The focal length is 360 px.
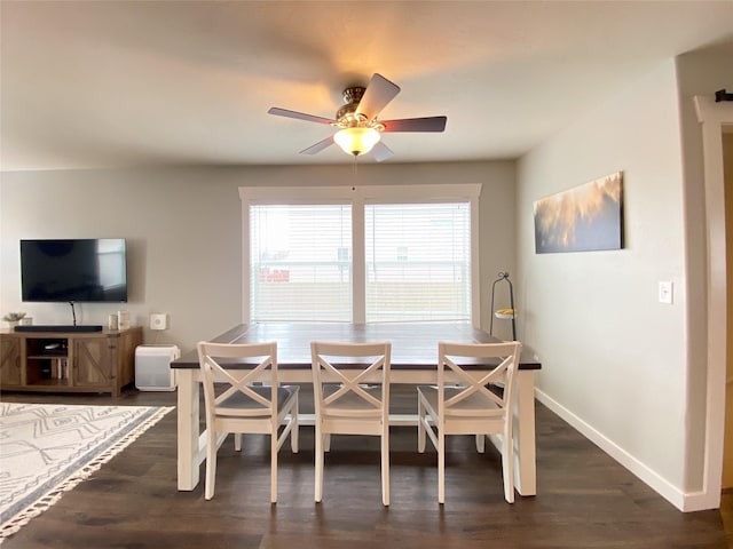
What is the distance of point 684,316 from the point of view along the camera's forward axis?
1935 mm

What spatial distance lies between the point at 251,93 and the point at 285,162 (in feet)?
5.43

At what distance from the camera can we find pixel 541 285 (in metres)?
3.52

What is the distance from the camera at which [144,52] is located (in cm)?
190

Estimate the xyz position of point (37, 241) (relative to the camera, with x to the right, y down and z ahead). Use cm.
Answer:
(-363, -36, 401)

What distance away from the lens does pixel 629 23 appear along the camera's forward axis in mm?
1694

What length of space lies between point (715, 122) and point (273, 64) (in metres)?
2.40

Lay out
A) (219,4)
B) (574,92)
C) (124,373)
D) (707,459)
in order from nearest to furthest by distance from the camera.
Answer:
(219,4)
(707,459)
(574,92)
(124,373)

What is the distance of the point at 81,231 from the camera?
13.8 ft

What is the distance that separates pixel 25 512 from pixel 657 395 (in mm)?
3577

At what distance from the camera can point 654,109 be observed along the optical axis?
2.12m

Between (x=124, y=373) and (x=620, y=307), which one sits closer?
(x=620, y=307)

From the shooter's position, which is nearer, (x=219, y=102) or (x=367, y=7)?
(x=367, y=7)

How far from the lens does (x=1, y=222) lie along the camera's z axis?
4230mm

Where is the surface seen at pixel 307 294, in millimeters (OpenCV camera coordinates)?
(-676, 230, 4176)

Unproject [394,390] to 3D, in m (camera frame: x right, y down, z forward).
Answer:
(0.30, 1.23, 3.86)

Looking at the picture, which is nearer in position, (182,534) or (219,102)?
(182,534)

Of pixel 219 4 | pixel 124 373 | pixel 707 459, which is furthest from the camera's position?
pixel 124 373

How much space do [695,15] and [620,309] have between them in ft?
5.34

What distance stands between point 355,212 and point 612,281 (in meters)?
2.52

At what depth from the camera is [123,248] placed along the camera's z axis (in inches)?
159

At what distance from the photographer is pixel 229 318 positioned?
13.7 ft

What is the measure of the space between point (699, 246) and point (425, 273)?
2.46m
